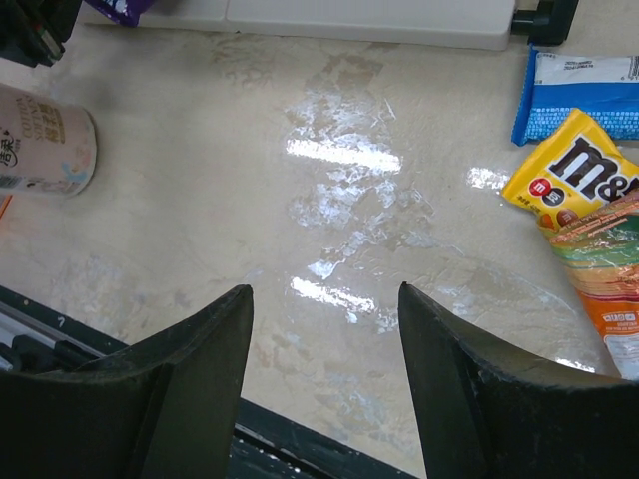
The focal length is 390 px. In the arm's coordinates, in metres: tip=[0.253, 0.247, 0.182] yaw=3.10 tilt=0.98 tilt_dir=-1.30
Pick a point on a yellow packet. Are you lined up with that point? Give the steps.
Yellow packet: pixel (575, 172)
Going straight down, the gripper lands at: (417, 276)
Offset right in the picture: about 0.103 m
Offset up in the picture: about 0.067 m
Picture right, in the arm's axes = (cos(yaw), sin(yaw)) = (cos(3.10), sin(3.10)) = (-0.999, 0.042)
Picture up, in the arm's axes = (-sin(yaw), cos(yaw)) = (-0.042, -0.999)
Move = offset right * picture right + offset up * picture up = 0.103 * (-0.999, 0.042) + 0.067 * (-0.042, -0.999) = (-0.106, -0.063) m
Goal = tip + move = (0.253, 0.247) + (-0.106, -0.063) = (0.147, 0.184) m
Length of the move = sqrt((-0.106)^2 + (-0.063)^2) = 0.123 m
Lined up (within 0.02 m)? 0.123 >= 0.02, so no
